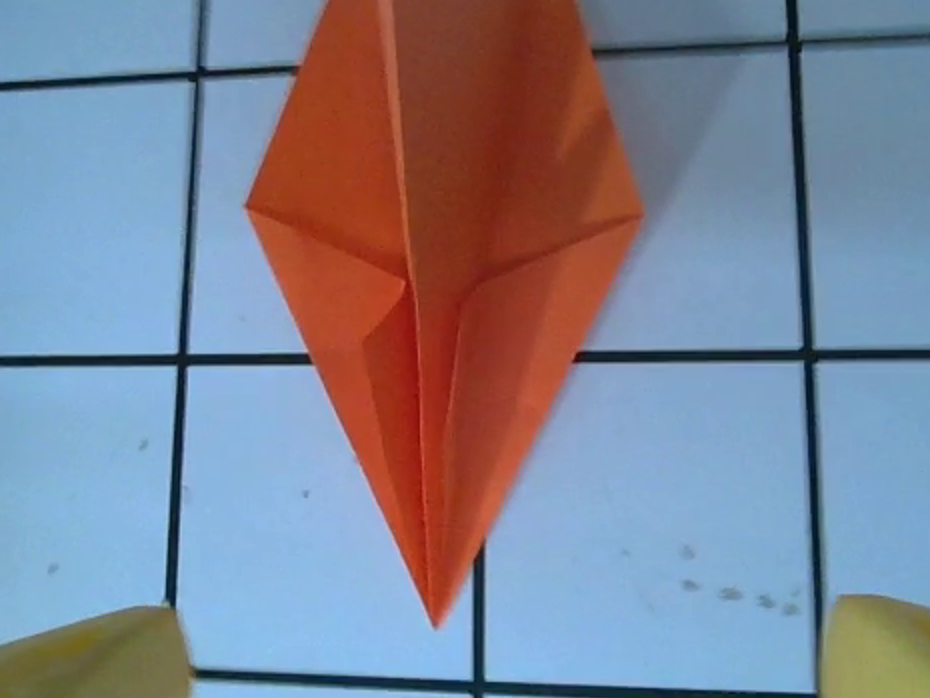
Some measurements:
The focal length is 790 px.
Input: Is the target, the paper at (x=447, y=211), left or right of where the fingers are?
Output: Left.
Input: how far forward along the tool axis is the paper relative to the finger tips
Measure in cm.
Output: Approx. 15.0 centimeters.
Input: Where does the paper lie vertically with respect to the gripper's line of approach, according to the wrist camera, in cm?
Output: Up by 0.9 centimeters.
